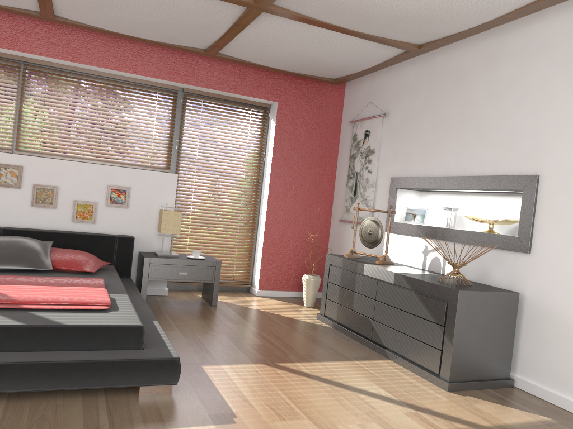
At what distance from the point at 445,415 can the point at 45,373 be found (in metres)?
1.97

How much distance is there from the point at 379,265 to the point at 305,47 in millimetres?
1896

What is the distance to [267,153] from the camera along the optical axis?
18.0 feet

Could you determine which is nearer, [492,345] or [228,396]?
[228,396]

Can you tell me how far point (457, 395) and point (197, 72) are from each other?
3.75 m

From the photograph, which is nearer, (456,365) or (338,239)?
(456,365)

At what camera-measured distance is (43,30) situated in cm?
441

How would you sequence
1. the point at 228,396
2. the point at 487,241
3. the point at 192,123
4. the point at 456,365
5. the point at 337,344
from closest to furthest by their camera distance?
the point at 228,396, the point at 456,365, the point at 487,241, the point at 337,344, the point at 192,123

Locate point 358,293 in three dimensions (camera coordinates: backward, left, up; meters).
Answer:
(-4.00, -0.58, -0.64)

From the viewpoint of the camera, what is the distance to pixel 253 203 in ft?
18.1

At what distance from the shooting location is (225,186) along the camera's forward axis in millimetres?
5400

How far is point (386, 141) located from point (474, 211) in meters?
1.19

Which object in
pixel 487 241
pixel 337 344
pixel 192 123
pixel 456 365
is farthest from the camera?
pixel 192 123

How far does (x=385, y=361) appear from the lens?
11.3 feet

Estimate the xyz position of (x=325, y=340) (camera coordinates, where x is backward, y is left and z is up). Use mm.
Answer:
(-3829, -304, -974)

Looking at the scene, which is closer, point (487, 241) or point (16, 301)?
point (16, 301)

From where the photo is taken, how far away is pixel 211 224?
5287 millimetres

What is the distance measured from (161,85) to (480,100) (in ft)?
9.96

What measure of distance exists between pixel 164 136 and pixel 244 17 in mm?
1791

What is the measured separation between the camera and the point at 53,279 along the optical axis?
10.8 feet

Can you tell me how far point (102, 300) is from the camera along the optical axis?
9.31 feet

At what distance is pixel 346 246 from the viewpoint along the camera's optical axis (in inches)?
209

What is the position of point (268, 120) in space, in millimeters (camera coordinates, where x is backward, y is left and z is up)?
(-5520, 196, 1043)
